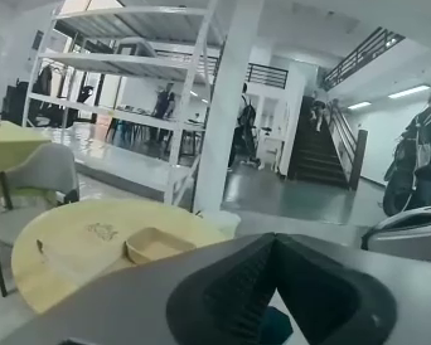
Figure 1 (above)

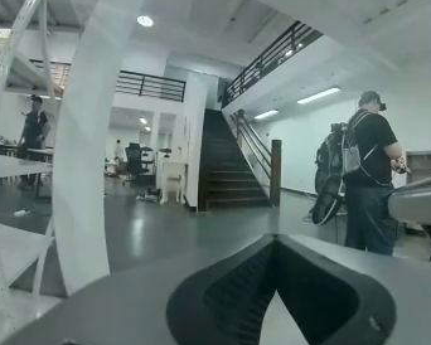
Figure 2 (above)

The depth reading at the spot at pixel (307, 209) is 3.2 metres.
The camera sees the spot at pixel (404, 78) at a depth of 1.8 metres.
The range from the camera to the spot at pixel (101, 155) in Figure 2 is 1.1 metres.
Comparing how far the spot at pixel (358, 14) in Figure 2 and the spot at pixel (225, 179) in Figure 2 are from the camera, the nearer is the spot at pixel (358, 14) in Figure 2.
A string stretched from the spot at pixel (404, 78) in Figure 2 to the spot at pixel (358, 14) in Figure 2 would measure 1.6 metres.
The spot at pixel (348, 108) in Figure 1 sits 4.4 metres from the camera.
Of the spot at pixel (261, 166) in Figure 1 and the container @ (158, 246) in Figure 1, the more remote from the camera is the spot at pixel (261, 166) in Figure 1.
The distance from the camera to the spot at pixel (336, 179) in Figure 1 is 3.6 metres.
